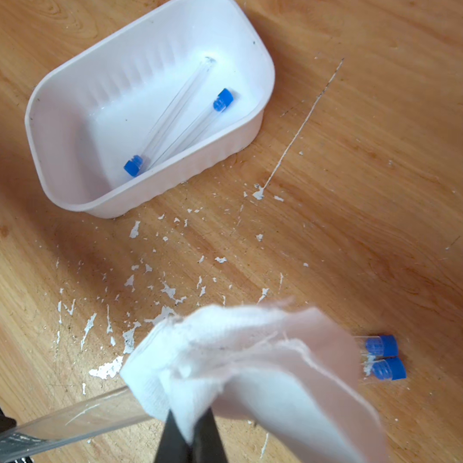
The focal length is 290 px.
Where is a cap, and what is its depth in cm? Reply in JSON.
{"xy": [223, 100], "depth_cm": 32.6}
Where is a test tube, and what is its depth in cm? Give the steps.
Pixel: (140, 161)
Endpoints: (131, 175), (214, 60)
Size in the image = √((214 - 131)² + (175 - 60)²) = 142 px
Physical size ≈ 16.6 cm
Distance = focal length · physical size / size in the image = 290 · 16.6 / 142 = 33.9 cm
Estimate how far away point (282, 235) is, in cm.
29.2
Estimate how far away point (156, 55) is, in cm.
34.3
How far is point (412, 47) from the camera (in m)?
0.309
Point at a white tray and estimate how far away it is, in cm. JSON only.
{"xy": [97, 104], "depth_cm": 36.4}
